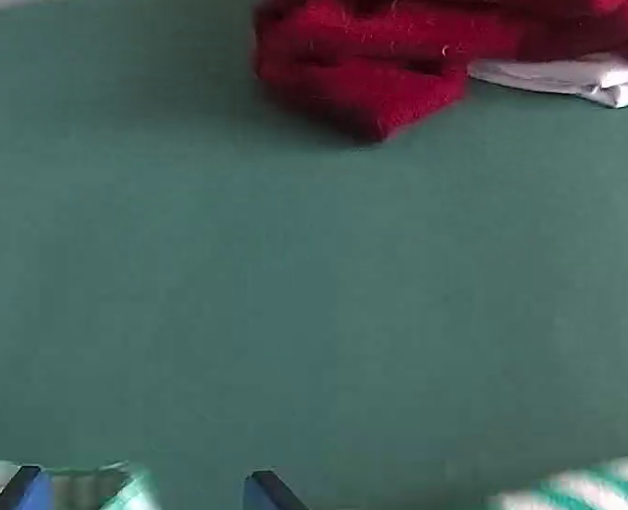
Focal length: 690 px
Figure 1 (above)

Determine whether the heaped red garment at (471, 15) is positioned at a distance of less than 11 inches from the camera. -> no
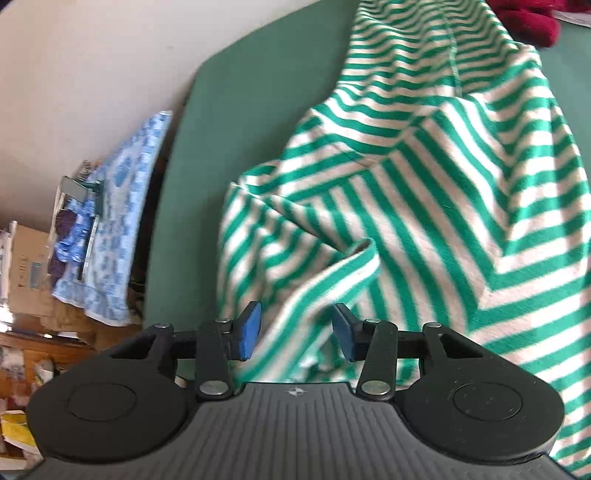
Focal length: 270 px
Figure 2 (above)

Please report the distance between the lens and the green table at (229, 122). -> 12.7 inches or so.
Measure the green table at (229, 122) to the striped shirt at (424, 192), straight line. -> They're about 10.4 inches apart.
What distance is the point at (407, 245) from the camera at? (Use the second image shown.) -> Depth: 6.0 inches.
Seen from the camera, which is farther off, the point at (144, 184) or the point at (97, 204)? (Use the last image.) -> The more distant is the point at (97, 204).
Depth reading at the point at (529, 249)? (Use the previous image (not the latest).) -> Somewhere near 13.1 inches.
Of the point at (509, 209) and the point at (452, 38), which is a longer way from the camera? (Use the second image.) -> I think the point at (452, 38).
